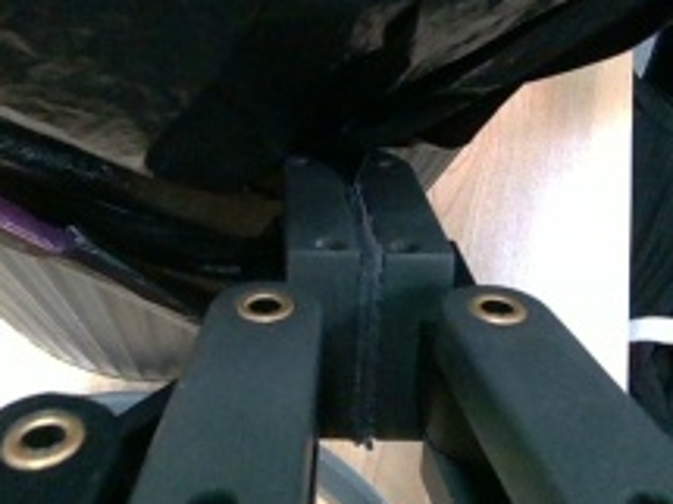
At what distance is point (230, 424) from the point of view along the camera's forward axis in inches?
2.43

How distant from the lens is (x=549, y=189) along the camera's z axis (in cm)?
35.8

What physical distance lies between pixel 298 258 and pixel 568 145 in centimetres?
31.6

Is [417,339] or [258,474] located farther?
[417,339]

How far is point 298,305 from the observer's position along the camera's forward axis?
7.9 cm

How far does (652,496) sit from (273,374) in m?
0.034

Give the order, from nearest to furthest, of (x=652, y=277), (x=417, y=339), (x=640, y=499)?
(x=640, y=499) < (x=417, y=339) < (x=652, y=277)

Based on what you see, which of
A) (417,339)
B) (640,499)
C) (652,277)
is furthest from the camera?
(652,277)

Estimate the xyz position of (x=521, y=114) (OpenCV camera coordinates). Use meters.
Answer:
(0.100, -0.075, 0.373)

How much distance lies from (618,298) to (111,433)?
32.0 centimetres

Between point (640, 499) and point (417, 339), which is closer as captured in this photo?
point (640, 499)

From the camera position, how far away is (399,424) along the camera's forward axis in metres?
0.095

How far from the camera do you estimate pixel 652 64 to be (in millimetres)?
513

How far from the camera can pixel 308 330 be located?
0.075 meters

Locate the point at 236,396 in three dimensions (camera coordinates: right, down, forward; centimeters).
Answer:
(-1.0, 1.4, 6.5)

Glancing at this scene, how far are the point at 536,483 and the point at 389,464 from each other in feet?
0.801

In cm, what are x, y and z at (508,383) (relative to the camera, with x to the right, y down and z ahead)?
(1.7, 1.3, 6.8)

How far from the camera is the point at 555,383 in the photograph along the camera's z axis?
6.8cm

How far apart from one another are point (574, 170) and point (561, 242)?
0.044 metres

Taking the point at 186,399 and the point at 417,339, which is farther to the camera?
the point at 417,339

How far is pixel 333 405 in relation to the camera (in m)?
0.093

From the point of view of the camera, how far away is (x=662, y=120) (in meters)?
0.448

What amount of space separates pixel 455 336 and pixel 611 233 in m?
0.305
